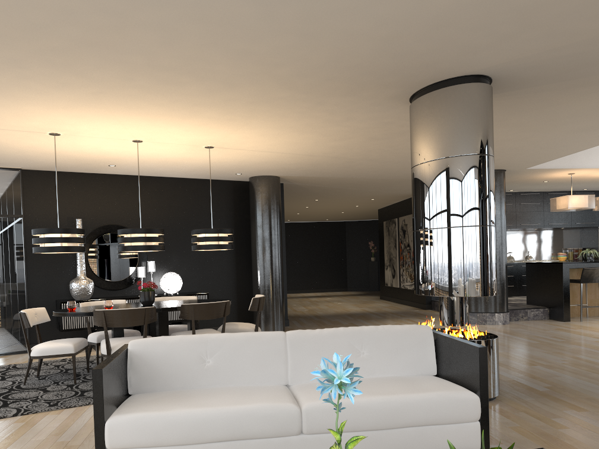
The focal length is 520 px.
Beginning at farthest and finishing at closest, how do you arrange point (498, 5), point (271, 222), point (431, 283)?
point (271, 222) > point (431, 283) > point (498, 5)

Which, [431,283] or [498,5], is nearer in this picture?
[498,5]

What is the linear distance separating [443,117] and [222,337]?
107 inches

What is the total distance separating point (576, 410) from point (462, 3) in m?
3.11

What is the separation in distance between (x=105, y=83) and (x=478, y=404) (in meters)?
3.69

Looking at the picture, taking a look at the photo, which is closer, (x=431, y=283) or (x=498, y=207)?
(x=431, y=283)

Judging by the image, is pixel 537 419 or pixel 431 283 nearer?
pixel 537 419

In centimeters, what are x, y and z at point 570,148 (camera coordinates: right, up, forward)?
(391, 109, 767)

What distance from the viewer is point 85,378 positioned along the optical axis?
5653mm

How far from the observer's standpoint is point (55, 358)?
7.11 m

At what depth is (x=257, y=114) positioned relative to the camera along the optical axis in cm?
542

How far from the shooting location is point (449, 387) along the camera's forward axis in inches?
112

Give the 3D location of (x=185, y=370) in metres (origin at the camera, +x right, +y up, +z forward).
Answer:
(-0.69, -0.88, 3.09)

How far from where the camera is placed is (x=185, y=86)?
452cm

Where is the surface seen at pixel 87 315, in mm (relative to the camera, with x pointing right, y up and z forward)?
(-2263, -969, 5532)

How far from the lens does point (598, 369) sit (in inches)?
211

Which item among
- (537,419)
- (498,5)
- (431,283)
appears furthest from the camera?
(431,283)

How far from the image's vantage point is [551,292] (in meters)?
9.60

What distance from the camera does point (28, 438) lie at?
147 inches

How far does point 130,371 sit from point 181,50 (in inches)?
87.1

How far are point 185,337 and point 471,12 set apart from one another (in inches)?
105

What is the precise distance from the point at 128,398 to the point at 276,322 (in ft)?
20.2

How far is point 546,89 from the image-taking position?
4.91 metres
